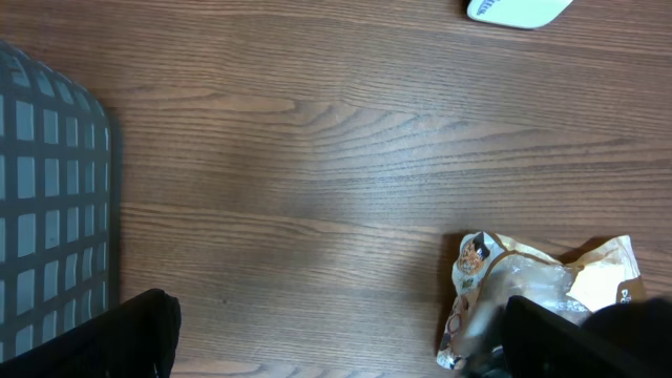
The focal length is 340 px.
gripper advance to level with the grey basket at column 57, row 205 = 14 cm
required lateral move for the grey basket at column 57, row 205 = left
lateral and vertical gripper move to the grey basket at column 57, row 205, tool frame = 20 cm to the left / 4 cm down
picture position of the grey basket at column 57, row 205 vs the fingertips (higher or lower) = higher
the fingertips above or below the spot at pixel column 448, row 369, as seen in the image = above
